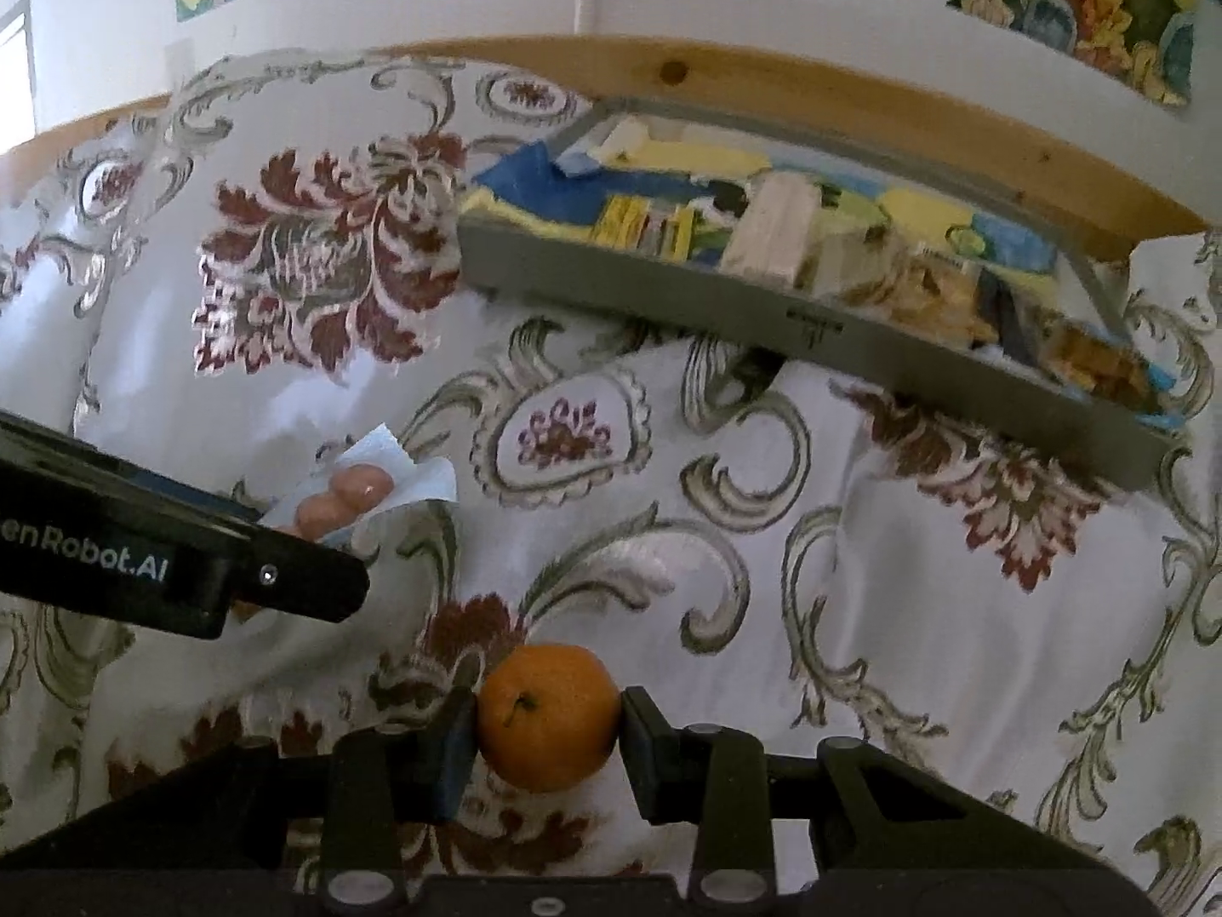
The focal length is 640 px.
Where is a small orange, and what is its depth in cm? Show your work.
Location: (548, 710)
Edges: (543, 791), (553, 644)
Size in pixels = √((553 − 543)² + (791 − 644)²) = 147 px
Actual size ≈ 3.3 cm
Depth = focal length × actual size / size in pixels = 640 × 3.3 / 147 = 14.4 cm
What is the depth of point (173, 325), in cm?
25.7
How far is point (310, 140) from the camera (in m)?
0.30
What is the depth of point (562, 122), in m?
0.35
